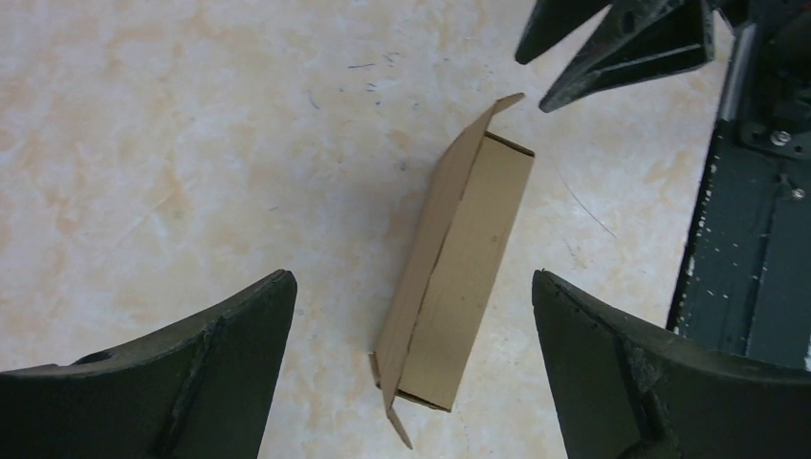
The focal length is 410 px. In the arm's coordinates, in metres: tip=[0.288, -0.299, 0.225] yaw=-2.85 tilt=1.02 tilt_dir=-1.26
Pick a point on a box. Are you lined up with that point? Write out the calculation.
Box: pixel (480, 177)
Going straight down, the gripper lands at: (416, 287)
Error right in the image ~ 0.042 m
Error up in the image ~ 0.073 m
Image right, in the arm's axes = (cos(yaw), sin(yaw)) = (cos(-2.85), sin(-2.85)) = (-0.958, -0.287)
Image up, in the arm's axes = (-sin(yaw), cos(yaw)) = (0.287, -0.958)
Move = error right * image right + error up * image up = 0.042 * (-0.958, -0.287) + 0.073 * (0.287, -0.958) = (-0.019, -0.082) m
Goal = tip + move = (0.288, -0.299) + (-0.019, -0.082) = (0.269, -0.381) m
Length of the move = sqrt((-0.019)**2 + (-0.082)**2) = 0.084 m
Lined up (within 0.02 m)? 0.084 >= 0.02, so no
